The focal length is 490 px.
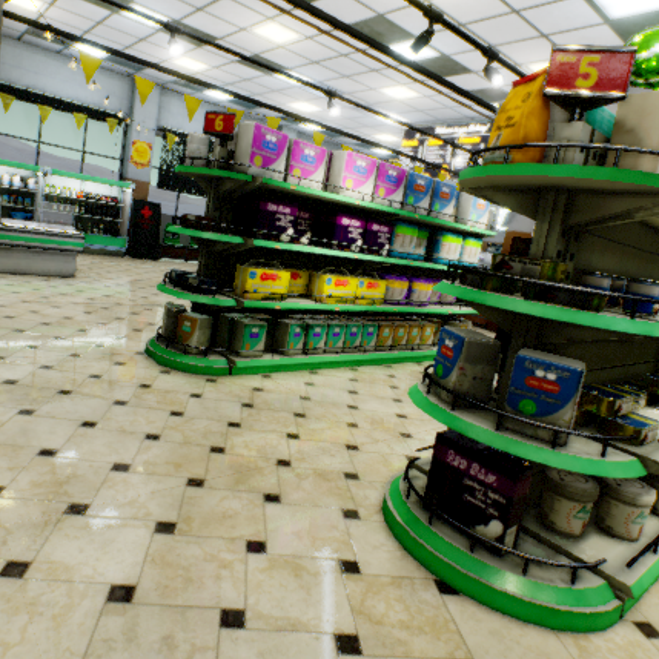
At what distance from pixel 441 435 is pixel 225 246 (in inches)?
116

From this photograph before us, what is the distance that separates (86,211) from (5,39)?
439 centimetres

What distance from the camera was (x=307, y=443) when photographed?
3609 mm

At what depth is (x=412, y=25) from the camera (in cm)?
757

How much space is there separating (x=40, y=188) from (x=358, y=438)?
12339 mm

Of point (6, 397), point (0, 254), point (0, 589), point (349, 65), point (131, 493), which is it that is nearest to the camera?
point (0, 589)

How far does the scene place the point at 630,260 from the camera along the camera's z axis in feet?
10.3

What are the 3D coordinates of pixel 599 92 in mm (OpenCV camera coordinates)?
(1220, -1079, 2209)

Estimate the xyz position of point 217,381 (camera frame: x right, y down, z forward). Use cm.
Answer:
(-105, 47, 457)

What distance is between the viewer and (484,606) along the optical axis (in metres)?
2.29

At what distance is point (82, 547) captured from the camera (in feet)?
7.05

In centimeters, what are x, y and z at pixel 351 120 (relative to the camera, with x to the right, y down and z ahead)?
(62, -630, 1434)

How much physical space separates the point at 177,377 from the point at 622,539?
349 centimetres

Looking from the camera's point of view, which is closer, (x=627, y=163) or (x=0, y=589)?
(x=0, y=589)

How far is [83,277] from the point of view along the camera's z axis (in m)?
9.07

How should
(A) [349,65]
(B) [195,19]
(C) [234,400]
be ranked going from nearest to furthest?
1. (C) [234,400]
2. (B) [195,19]
3. (A) [349,65]

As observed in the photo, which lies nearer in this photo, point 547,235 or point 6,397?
point 547,235

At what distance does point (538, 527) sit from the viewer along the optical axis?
8.96ft

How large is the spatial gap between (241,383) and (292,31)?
23.0 ft

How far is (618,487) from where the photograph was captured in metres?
2.73

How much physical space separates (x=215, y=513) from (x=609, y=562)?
1937 millimetres

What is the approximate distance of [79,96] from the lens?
489 inches

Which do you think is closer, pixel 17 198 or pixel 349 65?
pixel 349 65
